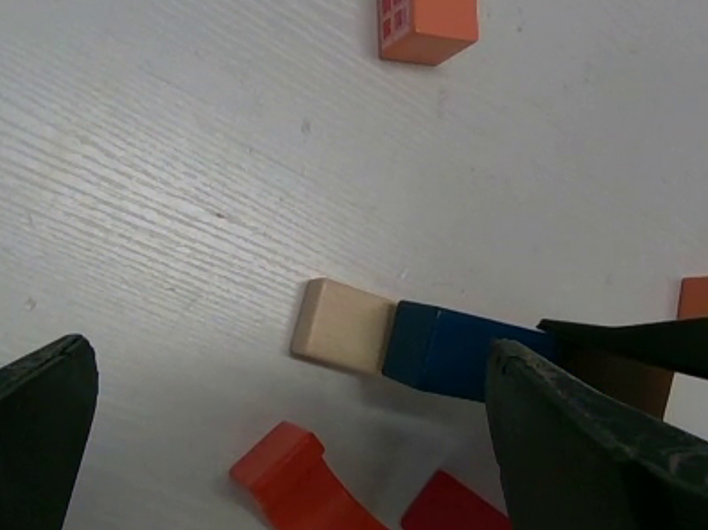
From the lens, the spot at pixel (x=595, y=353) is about 274 mm away.
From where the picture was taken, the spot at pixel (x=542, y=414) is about 113 mm away.
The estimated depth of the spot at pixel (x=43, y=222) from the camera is 239 mm.
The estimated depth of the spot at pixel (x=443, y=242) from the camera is 308 mm.
